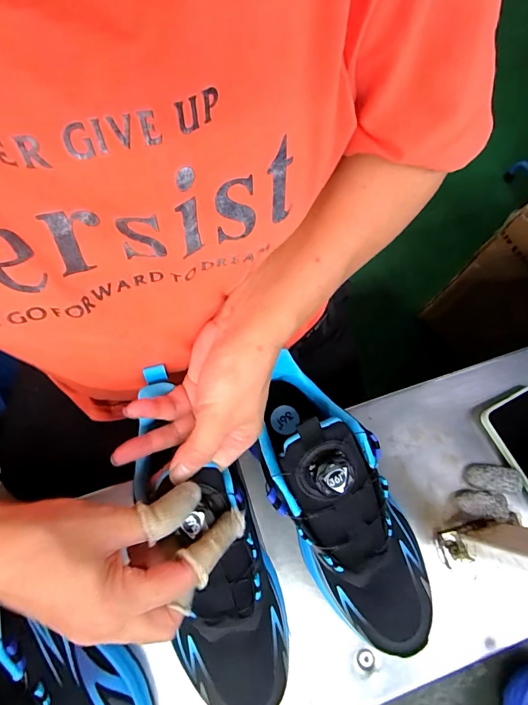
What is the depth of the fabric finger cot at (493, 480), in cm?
38.4
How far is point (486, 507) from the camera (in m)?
0.367
